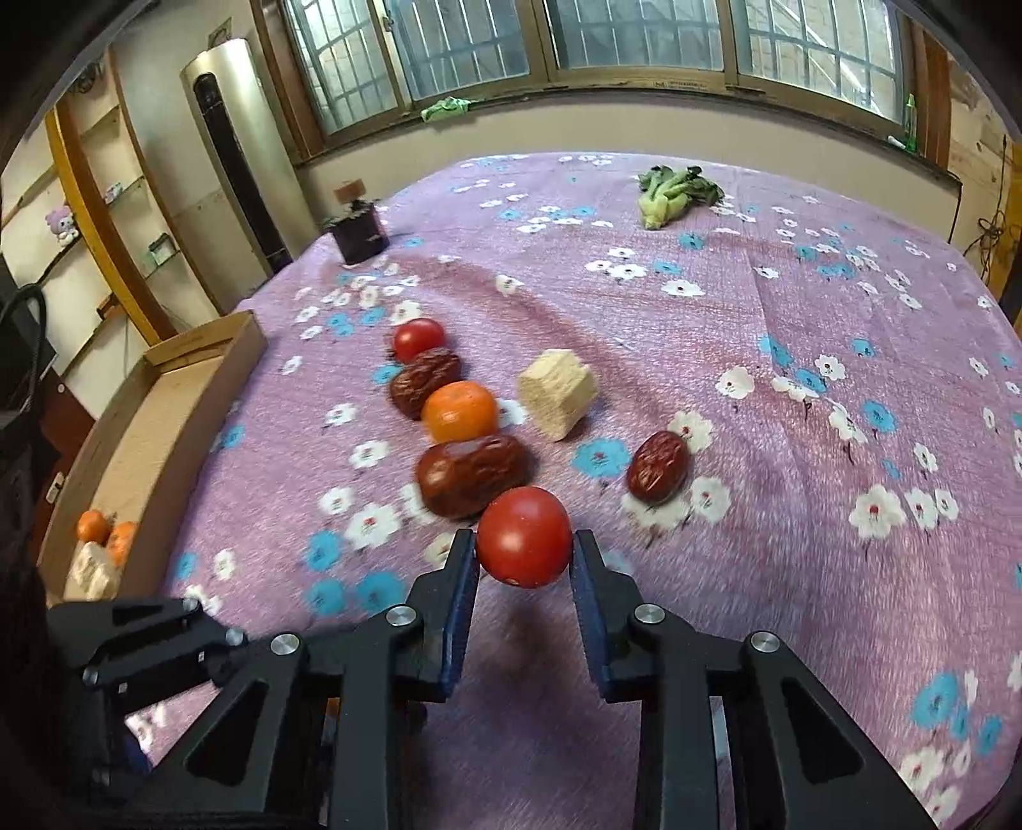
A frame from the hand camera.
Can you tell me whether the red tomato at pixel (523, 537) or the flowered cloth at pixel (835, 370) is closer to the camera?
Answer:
the red tomato
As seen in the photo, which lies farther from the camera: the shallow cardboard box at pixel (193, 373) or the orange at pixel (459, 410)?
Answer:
the shallow cardboard box
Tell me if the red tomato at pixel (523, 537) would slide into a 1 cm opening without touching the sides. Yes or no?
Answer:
no
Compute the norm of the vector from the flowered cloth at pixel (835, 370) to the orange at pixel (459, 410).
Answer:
208 mm
